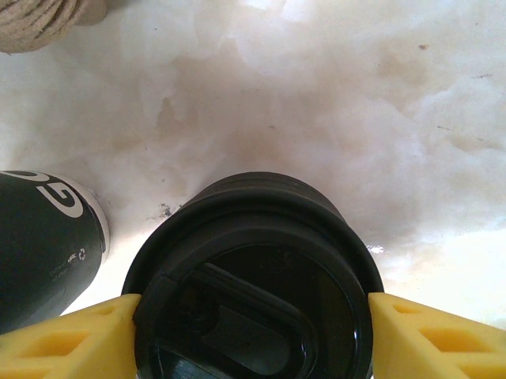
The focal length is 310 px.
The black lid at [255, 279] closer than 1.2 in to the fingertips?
Yes
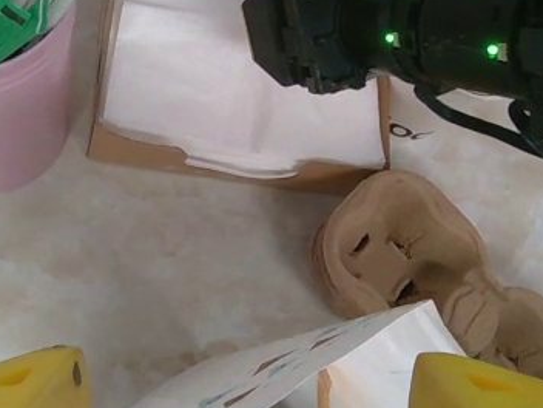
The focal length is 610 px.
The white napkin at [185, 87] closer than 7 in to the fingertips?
No
